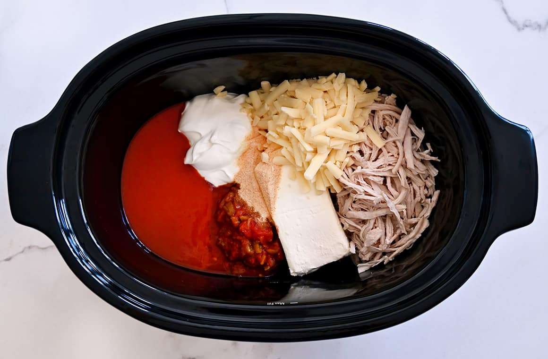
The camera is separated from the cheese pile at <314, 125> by 525 millimeters.
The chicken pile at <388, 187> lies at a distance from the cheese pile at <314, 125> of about 85 millimeters.
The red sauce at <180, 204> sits 575 millimeters from the camera.
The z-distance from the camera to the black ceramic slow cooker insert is 519 millimeters.
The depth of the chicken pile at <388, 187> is 540 millimeters.
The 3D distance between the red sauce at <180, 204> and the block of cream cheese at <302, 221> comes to 115 millimeters.
